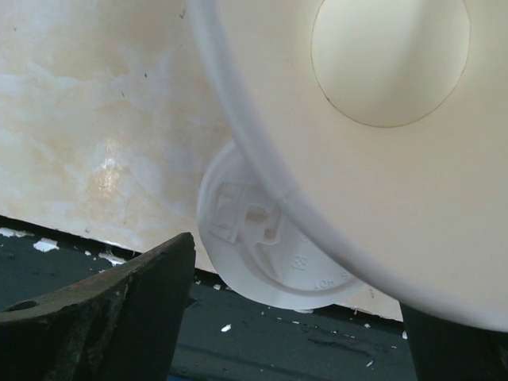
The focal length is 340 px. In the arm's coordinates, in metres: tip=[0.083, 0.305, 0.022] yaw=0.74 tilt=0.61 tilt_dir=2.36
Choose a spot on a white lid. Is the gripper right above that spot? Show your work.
White lid: pixel (272, 265)
Where the gripper would land: (293, 232)
Offset right in the picture ≈ -0.010 m
Offset up in the picture ≈ -0.017 m
Picture right, in the arm's axes = (cos(yaw), sin(yaw)) = (cos(0.74), sin(0.74)) = (0.738, 0.674)
Picture up, in the arm's axes = (-sin(yaw), cos(yaw)) = (-0.674, 0.738)
Move = offset right × picture right + offset up × picture up = -0.010 × (0.738, 0.674) + (-0.017) × (-0.674, 0.738) = (0.004, -0.019) m
Target = tip + move = (0.083, 0.305) + (0.004, -0.019) = (0.087, 0.286) m
Distance to move = √(0.004² + (-0.019)²) = 0.019 m
Lined up (within 0.02 m)? 0.019 < 0.02, so yes
